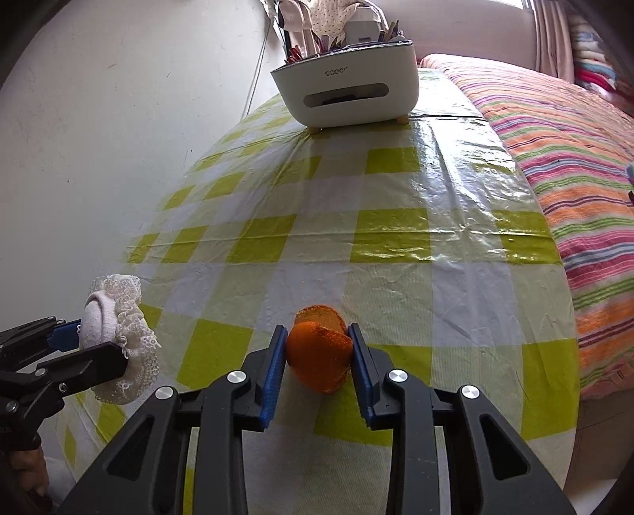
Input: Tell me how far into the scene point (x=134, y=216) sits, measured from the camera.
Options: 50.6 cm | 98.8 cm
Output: 50.6 cm
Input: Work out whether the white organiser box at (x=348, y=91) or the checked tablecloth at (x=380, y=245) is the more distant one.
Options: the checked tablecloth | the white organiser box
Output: the white organiser box
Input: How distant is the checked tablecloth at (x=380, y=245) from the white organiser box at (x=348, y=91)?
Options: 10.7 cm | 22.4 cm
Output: 22.4 cm
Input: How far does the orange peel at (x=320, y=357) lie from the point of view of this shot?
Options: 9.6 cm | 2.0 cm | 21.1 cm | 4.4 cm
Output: 9.6 cm
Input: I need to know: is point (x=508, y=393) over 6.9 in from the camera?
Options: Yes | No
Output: No
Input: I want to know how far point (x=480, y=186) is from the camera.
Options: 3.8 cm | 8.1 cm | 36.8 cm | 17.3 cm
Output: 17.3 cm
